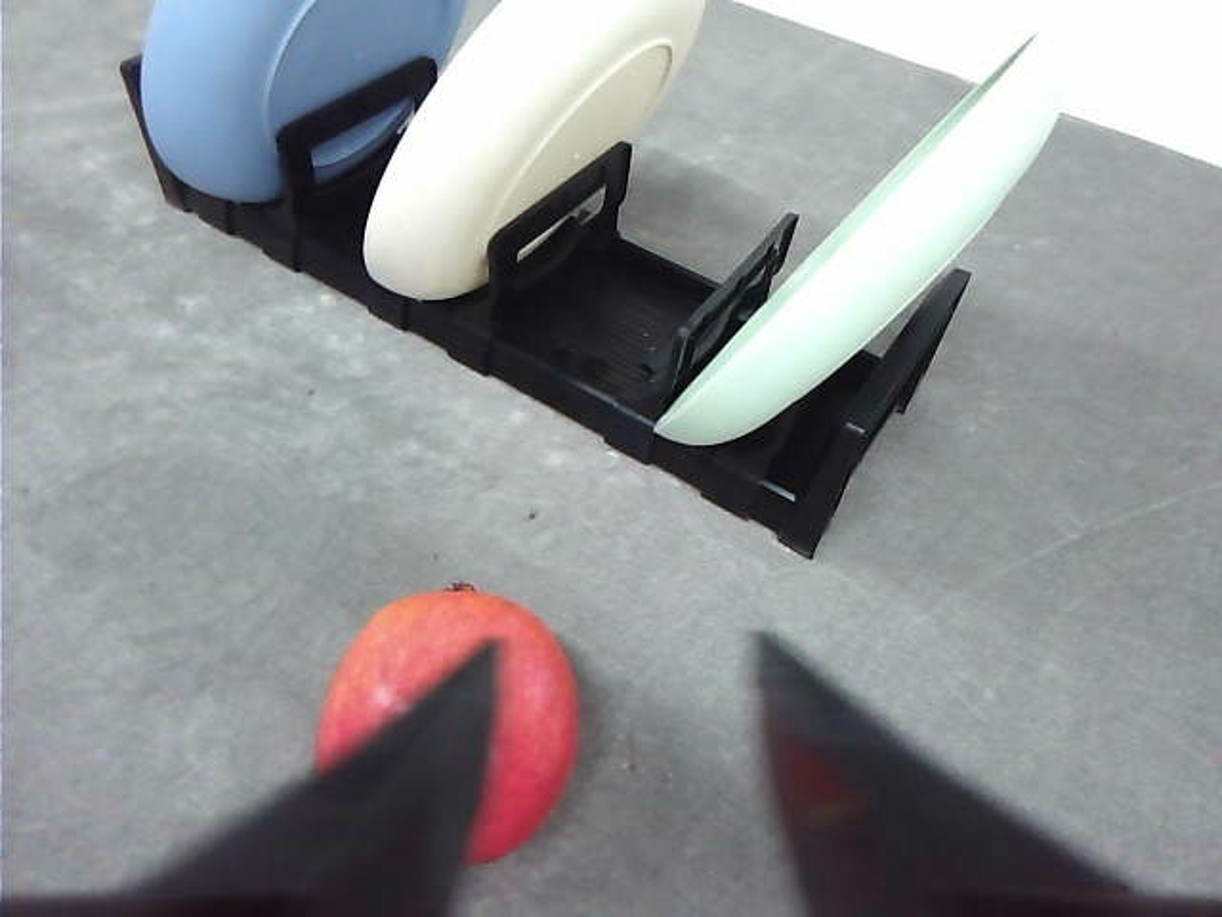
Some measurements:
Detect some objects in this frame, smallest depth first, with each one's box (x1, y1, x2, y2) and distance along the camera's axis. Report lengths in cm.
1. light green plate: [655, 38, 1060, 445], 24.3 cm
2. red apple: [315, 585, 579, 864], 24.5 cm
3. cream plate: [365, 0, 705, 300], 29.4 cm
4. blue plate: [141, 0, 466, 203], 34.9 cm
5. black dish rack: [120, 57, 970, 556], 43.7 cm

